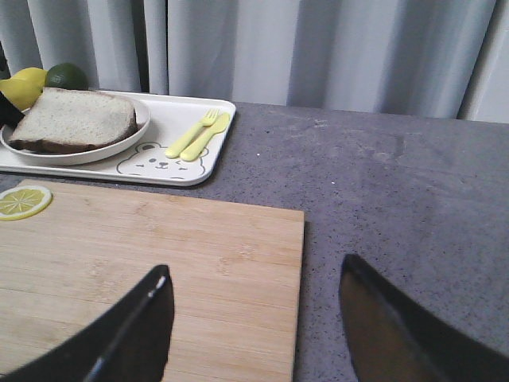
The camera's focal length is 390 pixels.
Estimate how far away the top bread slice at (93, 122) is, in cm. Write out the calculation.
Actual span ≈ 14.1 cm
Endpoints: (24, 118), (136, 126)
Span in pixels = sqrt((136 - 24)^2 + (126 - 118)^2) = 112 px
Distance = focal length * actual span / span in pixels = 390 * 14.1 / 112 = 49.1 cm
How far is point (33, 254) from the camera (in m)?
0.36
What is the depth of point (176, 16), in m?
0.67
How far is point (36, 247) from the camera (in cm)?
36.4
